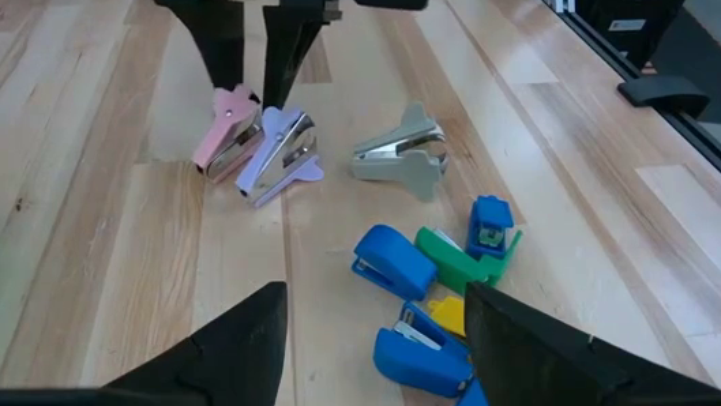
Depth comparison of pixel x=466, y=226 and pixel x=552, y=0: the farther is pixel x=552, y=0.
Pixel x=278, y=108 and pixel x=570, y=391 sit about 221 millimetres from each other.
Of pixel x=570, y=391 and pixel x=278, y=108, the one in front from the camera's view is pixel x=570, y=391.
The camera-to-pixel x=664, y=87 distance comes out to 338 millimetres.
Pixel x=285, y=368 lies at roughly 182 millimetres from the camera.
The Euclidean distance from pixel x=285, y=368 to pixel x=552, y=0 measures 439 millimetres.
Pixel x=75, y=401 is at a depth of 33 millimetres.
